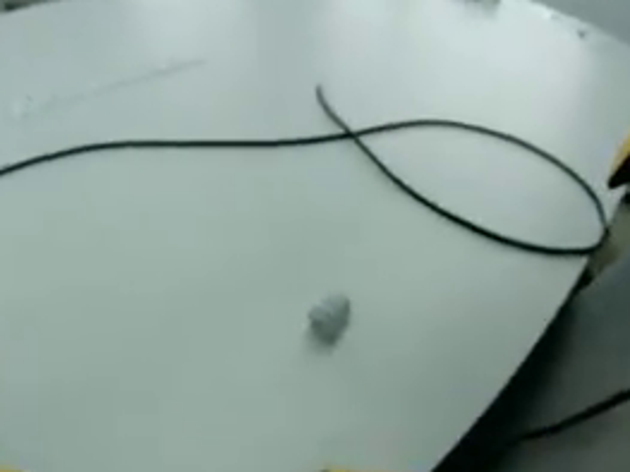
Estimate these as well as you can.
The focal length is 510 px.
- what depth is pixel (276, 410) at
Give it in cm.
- About 28.7 centimeters
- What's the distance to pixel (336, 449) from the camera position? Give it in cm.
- About 27.3 centimeters
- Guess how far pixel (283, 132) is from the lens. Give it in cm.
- About 55.0 centimeters
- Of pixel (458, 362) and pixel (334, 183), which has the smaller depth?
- Pixel (458, 362)
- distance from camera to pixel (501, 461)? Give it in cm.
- About 27.8 centimeters
